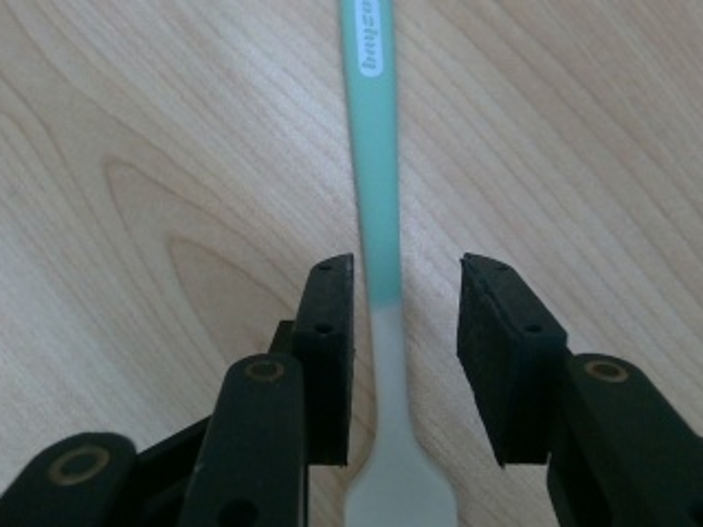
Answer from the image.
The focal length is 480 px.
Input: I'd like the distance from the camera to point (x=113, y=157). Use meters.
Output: 0.137 meters
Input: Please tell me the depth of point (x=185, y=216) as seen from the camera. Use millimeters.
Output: 137 millimeters
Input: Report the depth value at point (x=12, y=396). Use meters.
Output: 0.134 meters
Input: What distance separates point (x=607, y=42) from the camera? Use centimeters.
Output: 14.5 centimeters
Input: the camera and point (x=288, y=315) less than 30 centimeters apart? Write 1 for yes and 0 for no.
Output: 1
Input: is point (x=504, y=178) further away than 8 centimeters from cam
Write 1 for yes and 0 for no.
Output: 1
